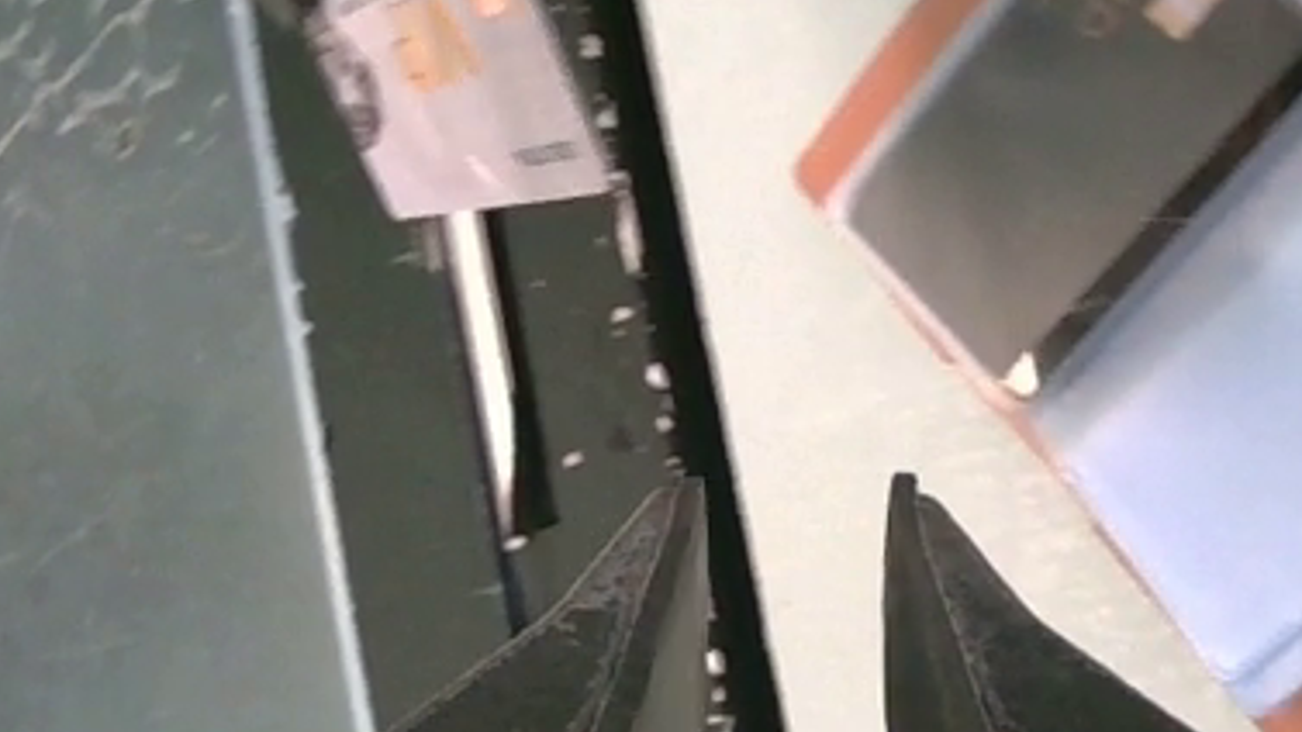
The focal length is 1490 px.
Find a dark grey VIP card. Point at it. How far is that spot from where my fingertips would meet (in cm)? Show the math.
Where the fingertips would meet: at (791, 518), depth ≈ 14.9 cm
Dark grey VIP card: at (1103, 98), depth ≈ 27.2 cm
Ahead = object depth - fingertip depth = 27.2 - 14.9 = 12.3 cm
Right of the fingertips ≈ 5.6 cm
Down from the fingertips ≈ -6.3 cm
Straight-line distance = sqrt(ahead^2 + right^2 + down^2) = sqrt(12.3^2 + 5.6^2 + (-6.3)^2) = 14.9 cm
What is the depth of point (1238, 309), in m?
0.26
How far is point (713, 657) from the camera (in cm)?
34.1
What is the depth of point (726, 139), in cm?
33.7
